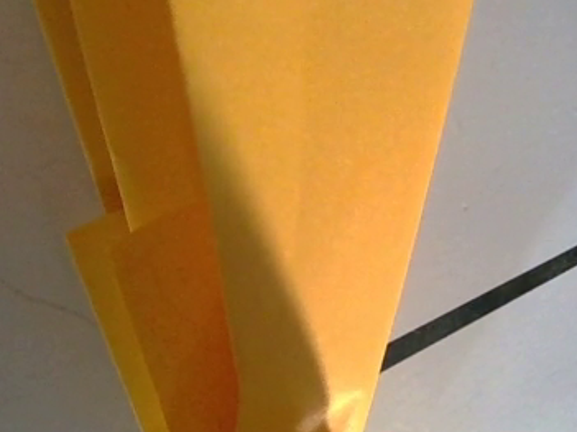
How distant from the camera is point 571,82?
10.3 centimetres

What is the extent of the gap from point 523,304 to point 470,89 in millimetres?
39

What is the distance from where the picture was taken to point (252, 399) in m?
0.074

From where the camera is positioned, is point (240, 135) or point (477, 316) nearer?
point (240, 135)

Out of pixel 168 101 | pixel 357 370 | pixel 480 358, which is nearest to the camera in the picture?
pixel 168 101

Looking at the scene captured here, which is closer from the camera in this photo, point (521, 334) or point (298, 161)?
point (298, 161)

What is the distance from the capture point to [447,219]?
0.092 metres

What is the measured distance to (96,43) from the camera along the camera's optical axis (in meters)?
0.059

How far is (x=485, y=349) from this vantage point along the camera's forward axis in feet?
0.339

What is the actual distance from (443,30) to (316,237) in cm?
3.0

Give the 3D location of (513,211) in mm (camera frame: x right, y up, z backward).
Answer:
(35, 1, -101)

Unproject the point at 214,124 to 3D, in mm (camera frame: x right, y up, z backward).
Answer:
(-7, 9, -65)

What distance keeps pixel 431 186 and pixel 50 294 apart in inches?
2.02

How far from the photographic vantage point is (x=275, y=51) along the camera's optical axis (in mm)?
68

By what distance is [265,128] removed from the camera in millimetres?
69

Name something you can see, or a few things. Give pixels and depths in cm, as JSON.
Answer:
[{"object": "paper plane", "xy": [296, 138], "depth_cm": 7.1}]

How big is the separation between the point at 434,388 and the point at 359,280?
0.095 feet

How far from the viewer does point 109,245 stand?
63 millimetres
